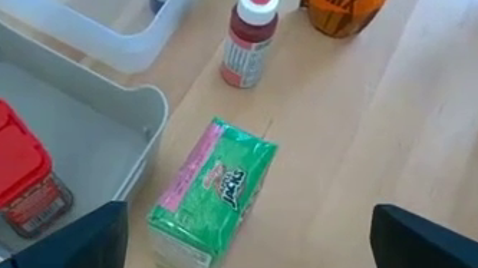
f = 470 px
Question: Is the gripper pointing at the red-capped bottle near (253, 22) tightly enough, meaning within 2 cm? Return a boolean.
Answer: false

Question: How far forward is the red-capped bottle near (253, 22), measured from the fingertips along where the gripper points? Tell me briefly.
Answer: Roughly 23.8 cm ahead of the tips.

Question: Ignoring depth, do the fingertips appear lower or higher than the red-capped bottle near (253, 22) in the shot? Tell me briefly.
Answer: In the shot, the fingertips appear lower than the red-capped bottle near (253, 22).

